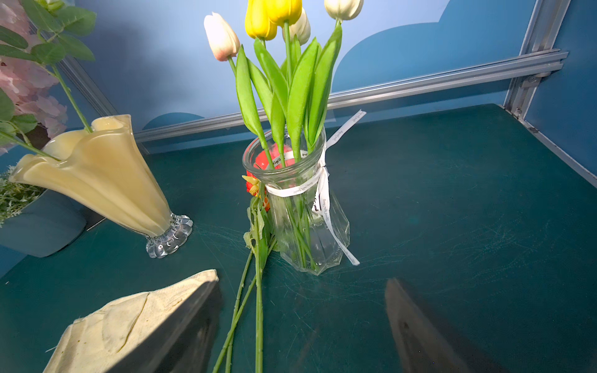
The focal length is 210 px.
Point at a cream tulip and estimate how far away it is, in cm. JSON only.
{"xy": [224, 44], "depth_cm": 24.2}
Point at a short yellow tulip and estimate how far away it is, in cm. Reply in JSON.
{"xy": [287, 13], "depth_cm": 19.5}
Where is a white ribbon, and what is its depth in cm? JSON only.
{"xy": [320, 179], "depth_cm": 24.3}
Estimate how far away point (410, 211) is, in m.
0.348
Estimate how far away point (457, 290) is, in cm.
25.4
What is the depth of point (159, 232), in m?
0.398
